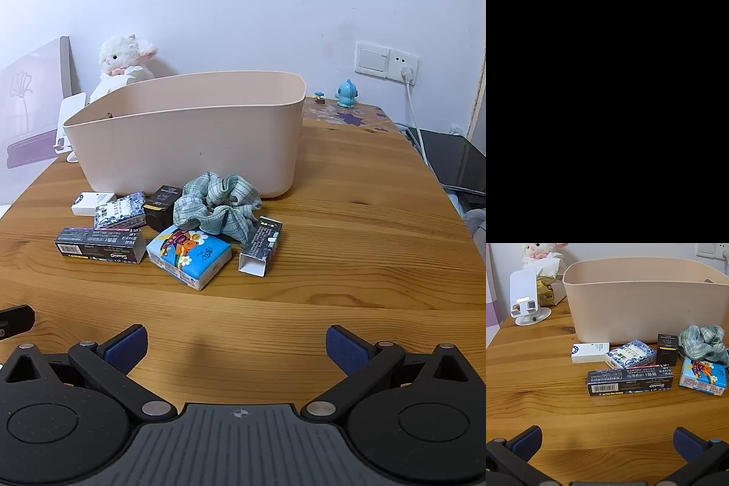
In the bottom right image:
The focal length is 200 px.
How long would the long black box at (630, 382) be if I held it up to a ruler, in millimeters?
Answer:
115 mm
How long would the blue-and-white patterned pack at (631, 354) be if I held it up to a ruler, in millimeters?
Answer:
76 mm
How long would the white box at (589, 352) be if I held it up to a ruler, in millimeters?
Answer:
59 mm
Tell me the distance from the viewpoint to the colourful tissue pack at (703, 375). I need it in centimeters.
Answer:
25.4 cm
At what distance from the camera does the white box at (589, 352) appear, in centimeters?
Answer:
31.9 cm
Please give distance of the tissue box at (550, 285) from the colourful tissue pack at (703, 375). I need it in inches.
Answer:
17.1 in
